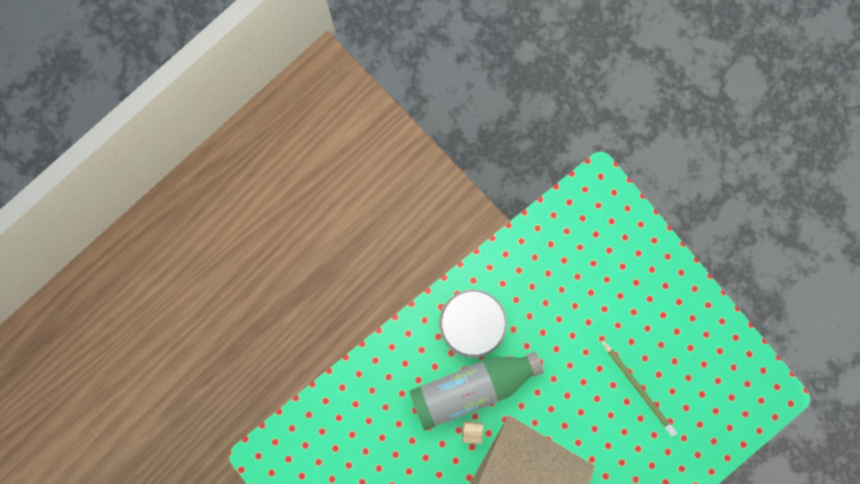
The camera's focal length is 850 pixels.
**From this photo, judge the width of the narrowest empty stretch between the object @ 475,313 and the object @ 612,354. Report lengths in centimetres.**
12.5 cm

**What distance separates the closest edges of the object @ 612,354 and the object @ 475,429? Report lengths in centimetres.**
18.3 cm

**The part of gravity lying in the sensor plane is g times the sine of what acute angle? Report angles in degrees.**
6°

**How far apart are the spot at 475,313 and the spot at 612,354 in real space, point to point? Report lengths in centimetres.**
18.6 cm

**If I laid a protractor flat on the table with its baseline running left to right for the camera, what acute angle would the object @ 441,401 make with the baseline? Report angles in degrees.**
21°

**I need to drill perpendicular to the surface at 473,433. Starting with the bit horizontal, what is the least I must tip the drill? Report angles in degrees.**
90°

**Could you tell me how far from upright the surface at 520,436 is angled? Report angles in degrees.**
53°

